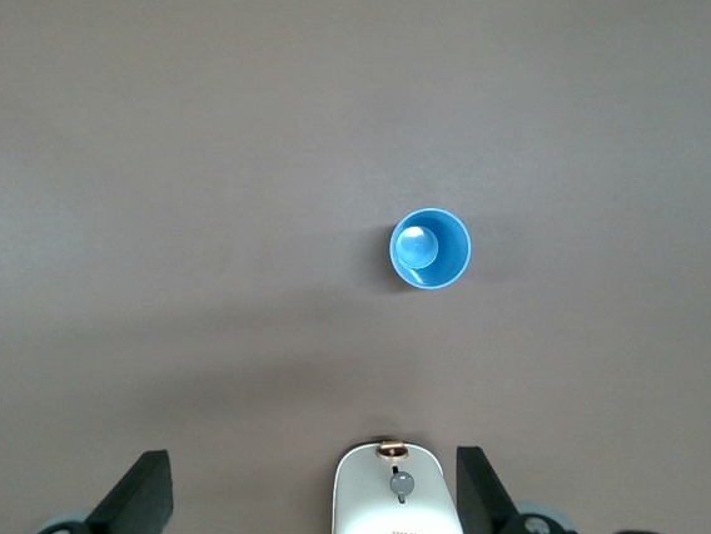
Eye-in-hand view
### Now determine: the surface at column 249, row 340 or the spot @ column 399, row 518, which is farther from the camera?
The surface at column 249, row 340

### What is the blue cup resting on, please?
On a plain greyish surface

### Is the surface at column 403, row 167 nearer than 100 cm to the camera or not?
Yes

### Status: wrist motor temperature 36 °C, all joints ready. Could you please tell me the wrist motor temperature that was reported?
The reported wrist motor temperature is 36 °C.

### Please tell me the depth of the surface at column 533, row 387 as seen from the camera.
61.5 cm

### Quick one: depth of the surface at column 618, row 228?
60.3 cm

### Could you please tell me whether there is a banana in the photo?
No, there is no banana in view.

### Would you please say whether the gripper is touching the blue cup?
The gripper is not touching the blue cup, which stands clear of its dark fingers.

